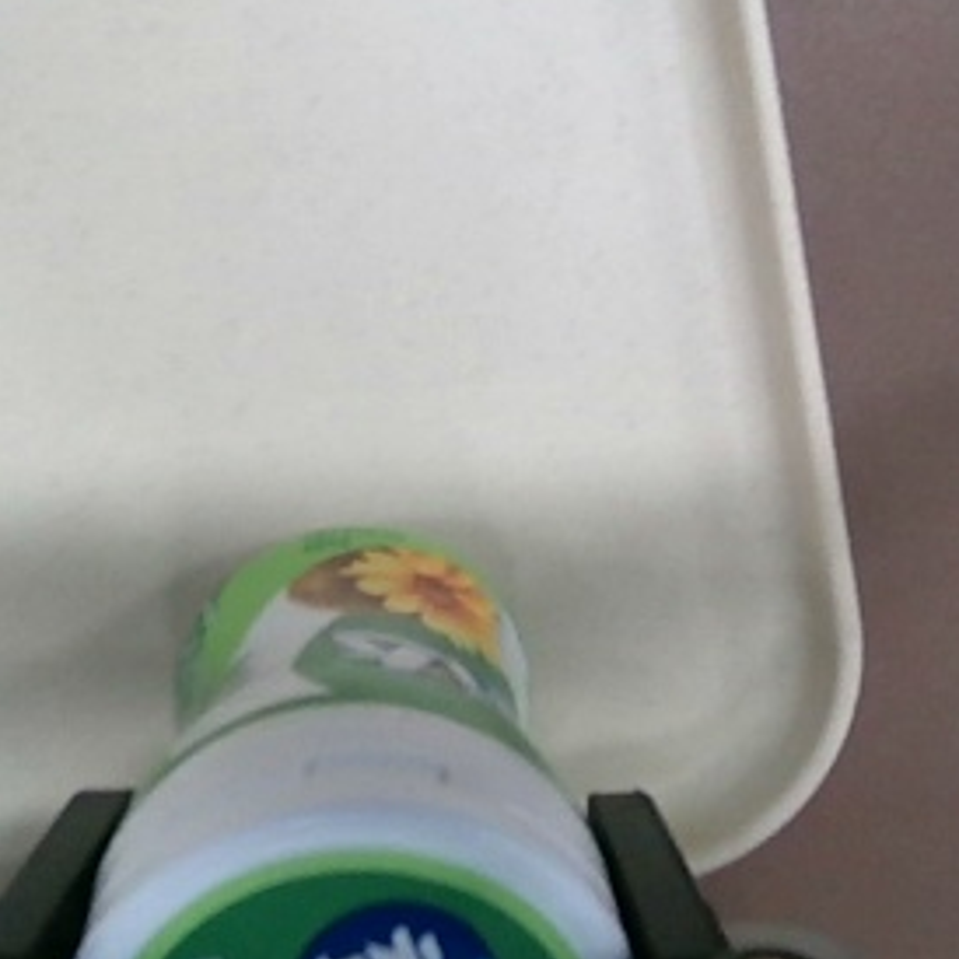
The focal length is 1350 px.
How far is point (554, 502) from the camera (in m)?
0.202
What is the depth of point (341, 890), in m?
0.116
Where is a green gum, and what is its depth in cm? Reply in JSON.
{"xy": [355, 936], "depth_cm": 11.6}
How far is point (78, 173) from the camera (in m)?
0.194
